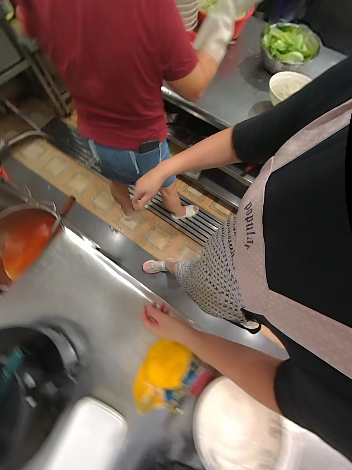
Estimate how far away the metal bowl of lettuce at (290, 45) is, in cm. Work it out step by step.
Endpoints: (260, 46), (321, 46)
Real size ≈ 28.7 cm
Apparent size = 321 - 260 = 61 px
Focal length ≈ 180 px
Depth = focal length * real size / apparent size = 180 * 28.7 / 61 = 84.7 cm
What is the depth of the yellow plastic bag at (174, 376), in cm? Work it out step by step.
Endpoints: (189, 350), (141, 412)
Real size ≈ 22.2 cm
Apparent size = sqrt((189 - 141)^2 + (412 - 350)^2) = 78 px
Depth = focal length * real size / apparent size = 180 * 22.2 / 78 = 51.2 cm
